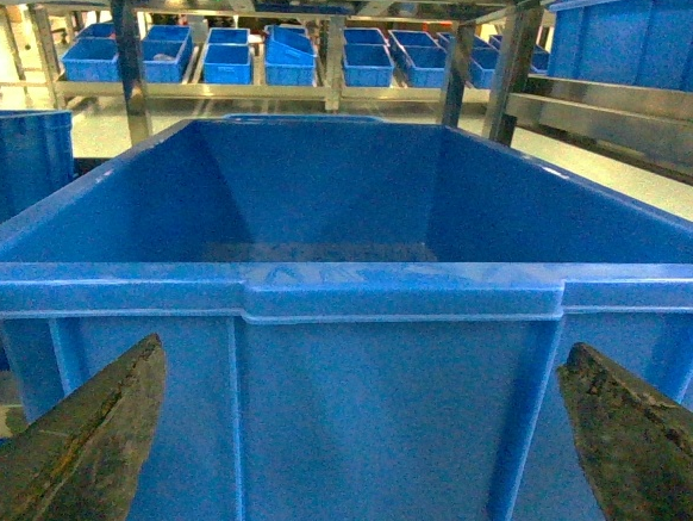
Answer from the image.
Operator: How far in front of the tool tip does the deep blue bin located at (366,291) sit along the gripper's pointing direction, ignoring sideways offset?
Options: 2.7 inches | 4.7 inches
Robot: 2.7 inches
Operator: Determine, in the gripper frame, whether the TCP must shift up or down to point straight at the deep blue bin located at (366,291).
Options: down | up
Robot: down
